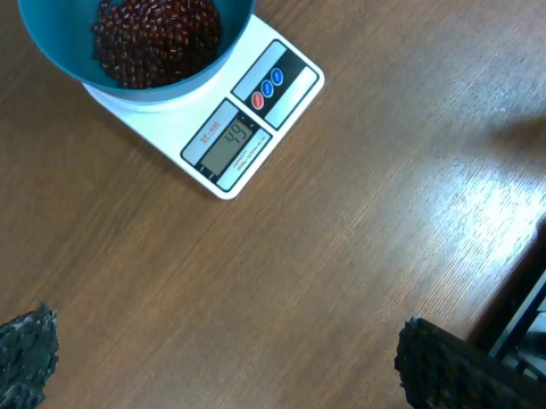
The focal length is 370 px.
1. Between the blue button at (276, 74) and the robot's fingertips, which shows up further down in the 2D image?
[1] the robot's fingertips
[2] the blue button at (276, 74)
1
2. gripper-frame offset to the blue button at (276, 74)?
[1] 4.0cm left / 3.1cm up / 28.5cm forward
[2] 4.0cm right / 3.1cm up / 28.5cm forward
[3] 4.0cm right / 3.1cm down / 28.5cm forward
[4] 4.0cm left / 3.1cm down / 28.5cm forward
2
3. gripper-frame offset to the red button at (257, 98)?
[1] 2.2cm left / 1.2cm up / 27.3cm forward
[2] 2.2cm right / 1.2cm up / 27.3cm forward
2
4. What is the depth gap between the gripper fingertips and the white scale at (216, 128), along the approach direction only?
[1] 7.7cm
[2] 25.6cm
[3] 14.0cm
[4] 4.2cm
2
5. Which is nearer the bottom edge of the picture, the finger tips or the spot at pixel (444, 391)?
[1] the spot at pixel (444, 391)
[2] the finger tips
1
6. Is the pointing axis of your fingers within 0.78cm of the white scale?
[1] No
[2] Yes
1
